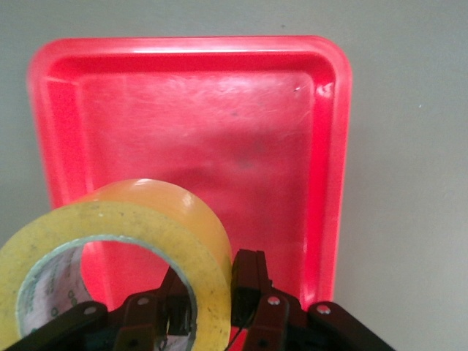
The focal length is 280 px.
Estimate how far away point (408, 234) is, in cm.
30.0
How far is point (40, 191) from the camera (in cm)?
28.3
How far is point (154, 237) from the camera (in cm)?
12.1
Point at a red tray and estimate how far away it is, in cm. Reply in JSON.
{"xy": [235, 120], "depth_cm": 26.6}
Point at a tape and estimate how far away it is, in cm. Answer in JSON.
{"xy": [153, 215], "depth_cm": 12.0}
